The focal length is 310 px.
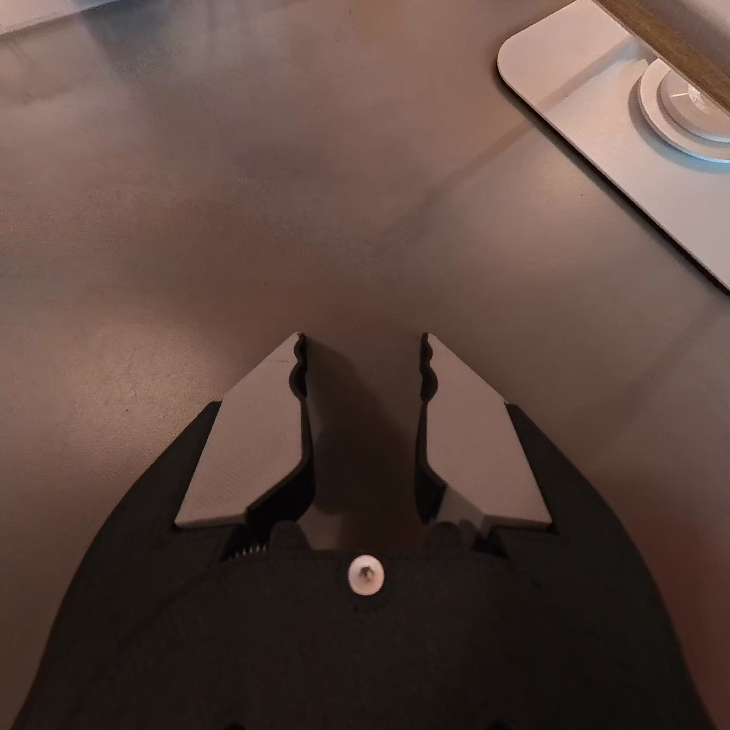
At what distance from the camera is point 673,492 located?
0.140m

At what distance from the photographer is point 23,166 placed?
0.173 m

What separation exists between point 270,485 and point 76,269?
6.93 inches

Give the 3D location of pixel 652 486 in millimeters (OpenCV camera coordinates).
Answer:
(132, 56, 141)

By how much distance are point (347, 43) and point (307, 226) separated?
0.140 metres

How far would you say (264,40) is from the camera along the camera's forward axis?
0.200 m

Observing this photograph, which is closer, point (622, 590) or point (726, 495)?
point (622, 590)

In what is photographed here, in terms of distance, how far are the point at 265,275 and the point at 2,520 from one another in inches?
6.17

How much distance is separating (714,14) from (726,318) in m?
0.140

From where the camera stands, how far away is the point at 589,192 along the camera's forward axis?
178mm

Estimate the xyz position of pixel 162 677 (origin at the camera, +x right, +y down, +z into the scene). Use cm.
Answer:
(-2.6, 4.0, 4.0)

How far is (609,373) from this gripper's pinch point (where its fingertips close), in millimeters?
124

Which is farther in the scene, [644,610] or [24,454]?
[24,454]

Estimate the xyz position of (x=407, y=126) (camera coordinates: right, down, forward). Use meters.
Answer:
(0.026, -0.146, 0.187)

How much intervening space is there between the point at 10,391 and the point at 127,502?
143mm

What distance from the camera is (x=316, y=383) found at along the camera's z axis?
0.149m

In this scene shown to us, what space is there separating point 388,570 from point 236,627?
2.4cm

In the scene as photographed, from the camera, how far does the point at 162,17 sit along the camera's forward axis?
202mm

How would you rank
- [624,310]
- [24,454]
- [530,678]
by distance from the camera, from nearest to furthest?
[530,678] < [24,454] < [624,310]

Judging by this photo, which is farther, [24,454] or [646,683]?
[24,454]

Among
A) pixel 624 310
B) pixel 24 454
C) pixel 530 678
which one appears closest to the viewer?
pixel 530 678

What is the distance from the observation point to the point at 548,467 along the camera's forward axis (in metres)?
0.073

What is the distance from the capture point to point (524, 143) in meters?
0.186

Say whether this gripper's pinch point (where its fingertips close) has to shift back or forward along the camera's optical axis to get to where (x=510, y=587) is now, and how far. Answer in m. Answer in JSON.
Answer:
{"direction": "back", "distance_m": 0.104}

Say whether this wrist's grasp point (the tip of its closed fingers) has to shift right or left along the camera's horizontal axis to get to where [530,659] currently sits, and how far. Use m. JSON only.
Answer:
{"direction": "right", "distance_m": 0.023}

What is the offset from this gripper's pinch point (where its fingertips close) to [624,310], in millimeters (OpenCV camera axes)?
(138, -15, 9)

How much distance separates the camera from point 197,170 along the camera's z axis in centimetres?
17.6
